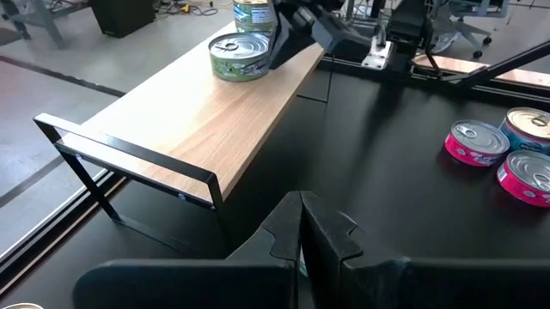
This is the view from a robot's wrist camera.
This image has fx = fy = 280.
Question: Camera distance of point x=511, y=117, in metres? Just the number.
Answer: 0.472

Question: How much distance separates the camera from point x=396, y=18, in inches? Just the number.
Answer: 21.9

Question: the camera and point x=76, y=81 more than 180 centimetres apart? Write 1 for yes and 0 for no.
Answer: 1

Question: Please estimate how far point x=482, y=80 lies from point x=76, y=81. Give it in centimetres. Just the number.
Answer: 277.0

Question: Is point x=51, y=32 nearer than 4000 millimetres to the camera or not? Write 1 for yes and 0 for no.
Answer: 1

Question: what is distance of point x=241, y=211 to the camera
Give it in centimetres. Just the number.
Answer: 39.7

